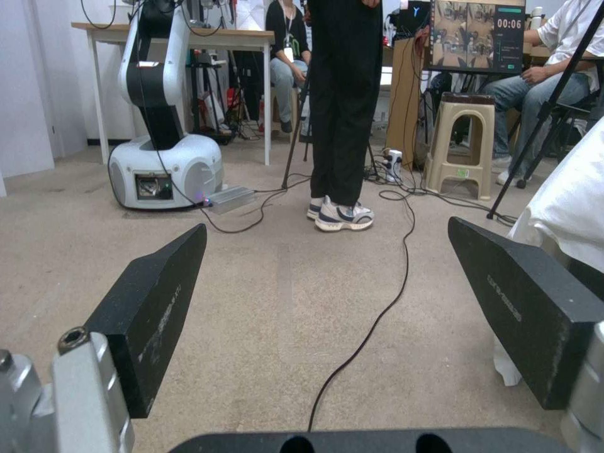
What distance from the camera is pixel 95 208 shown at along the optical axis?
1.451 m

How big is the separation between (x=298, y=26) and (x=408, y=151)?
1.367 meters

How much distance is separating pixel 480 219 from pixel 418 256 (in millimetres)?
542

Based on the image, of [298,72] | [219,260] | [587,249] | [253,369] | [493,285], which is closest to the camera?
[493,285]

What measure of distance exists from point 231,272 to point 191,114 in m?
1.976

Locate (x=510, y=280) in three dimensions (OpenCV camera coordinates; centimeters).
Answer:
(6.2, 1.2, 9.0)

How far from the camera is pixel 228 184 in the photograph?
1.817 metres

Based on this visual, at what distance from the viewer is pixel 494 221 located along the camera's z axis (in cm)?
147.2

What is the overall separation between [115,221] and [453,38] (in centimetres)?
197.7

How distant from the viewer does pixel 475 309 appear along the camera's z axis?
92.6 cm

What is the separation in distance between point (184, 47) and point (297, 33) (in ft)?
5.092

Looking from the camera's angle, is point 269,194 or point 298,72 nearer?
point 269,194

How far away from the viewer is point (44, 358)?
717 millimetres

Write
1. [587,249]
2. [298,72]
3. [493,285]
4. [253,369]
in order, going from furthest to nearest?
[298,72] → [253,369] → [587,249] → [493,285]

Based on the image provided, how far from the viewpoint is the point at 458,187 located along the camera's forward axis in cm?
187.1

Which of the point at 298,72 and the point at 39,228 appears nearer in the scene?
the point at 39,228

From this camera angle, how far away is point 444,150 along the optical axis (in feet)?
5.802

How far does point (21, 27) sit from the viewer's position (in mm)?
1771

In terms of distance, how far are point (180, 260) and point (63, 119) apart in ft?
9.143

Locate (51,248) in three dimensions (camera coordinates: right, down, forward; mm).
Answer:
(-931, 58, 1131)

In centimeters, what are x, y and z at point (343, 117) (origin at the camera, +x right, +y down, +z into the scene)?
(16.5, -33.2, 123.0)

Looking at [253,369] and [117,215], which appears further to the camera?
[117,215]

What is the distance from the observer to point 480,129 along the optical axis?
5.612ft
